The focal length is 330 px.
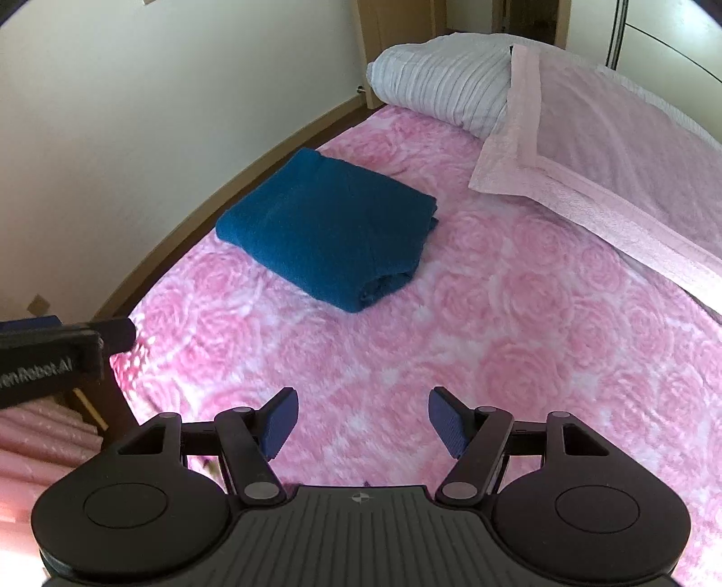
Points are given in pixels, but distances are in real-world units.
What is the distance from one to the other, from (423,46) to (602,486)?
0.846 metres

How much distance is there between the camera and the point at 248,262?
1.644 ft

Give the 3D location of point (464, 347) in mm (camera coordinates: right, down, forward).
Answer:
(138, 36, 407)

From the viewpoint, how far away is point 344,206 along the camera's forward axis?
0.473 metres

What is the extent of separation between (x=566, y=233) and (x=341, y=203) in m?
0.370

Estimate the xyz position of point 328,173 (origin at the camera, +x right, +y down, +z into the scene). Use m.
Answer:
(-0.040, -0.235, 0.508)

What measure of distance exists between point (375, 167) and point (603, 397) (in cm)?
52.5

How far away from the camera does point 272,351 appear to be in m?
0.431

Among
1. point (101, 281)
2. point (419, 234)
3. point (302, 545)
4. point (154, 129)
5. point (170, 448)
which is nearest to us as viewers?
point (302, 545)

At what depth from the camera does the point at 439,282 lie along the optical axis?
1.488ft

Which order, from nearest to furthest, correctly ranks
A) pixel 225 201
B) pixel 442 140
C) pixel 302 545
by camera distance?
pixel 302 545, pixel 442 140, pixel 225 201

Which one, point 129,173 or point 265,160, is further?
point 265,160

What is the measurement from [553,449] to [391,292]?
15.22 inches

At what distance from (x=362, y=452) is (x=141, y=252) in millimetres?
1220

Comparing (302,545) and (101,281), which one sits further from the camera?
(101,281)

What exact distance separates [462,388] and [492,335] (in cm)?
8.4

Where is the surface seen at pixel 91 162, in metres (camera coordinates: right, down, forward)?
(-0.862, -0.515, 0.771)

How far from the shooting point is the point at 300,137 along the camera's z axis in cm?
133.7

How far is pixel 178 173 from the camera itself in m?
1.057

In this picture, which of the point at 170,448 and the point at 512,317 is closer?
the point at 170,448

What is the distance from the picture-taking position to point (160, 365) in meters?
0.439

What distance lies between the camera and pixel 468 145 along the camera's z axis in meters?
0.573

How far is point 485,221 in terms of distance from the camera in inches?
19.47
